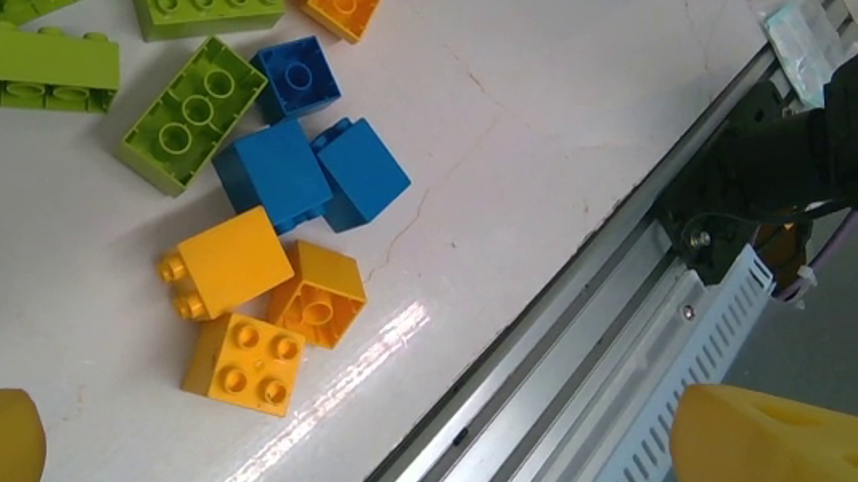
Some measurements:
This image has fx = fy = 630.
Query: One statement says the long green lego at (192, 118) is right of the image centre; another says it is left. Which should be rejected, the first or the second?
Result: The first.
Query: In Hebrew reading order, which of the long green lego at (192, 118) or the small blue brick at (367, 177) would be read last?
Result: The long green lego.
